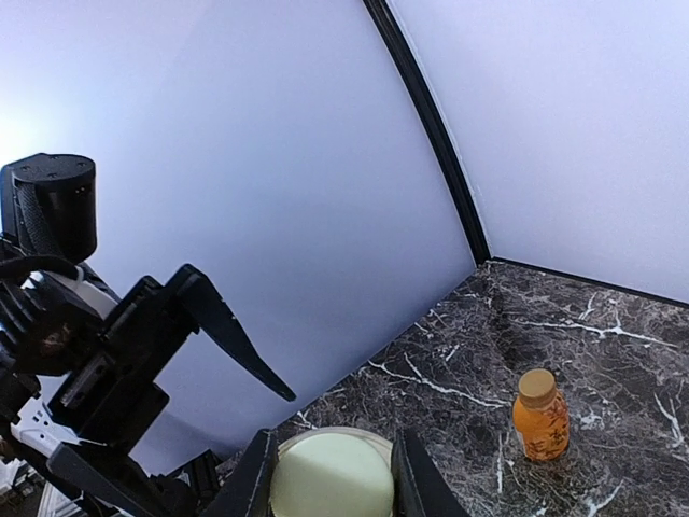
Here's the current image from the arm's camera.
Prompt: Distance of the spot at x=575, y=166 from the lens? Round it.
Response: 19 in

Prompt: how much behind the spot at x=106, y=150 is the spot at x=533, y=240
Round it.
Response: 7 in

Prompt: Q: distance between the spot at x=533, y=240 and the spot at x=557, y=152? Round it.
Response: 8 in

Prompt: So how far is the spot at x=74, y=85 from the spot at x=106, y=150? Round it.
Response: 5 in

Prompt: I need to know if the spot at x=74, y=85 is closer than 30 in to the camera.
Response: yes

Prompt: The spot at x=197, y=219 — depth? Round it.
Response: 22 in

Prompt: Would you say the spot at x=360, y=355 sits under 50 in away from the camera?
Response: yes

